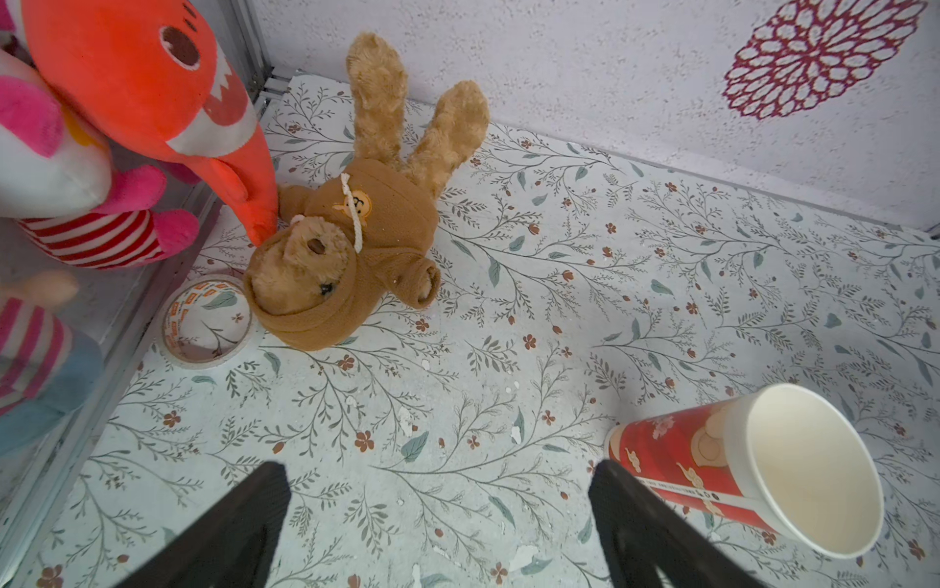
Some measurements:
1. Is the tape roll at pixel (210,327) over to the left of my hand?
yes
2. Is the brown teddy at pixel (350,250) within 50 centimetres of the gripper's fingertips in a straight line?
yes
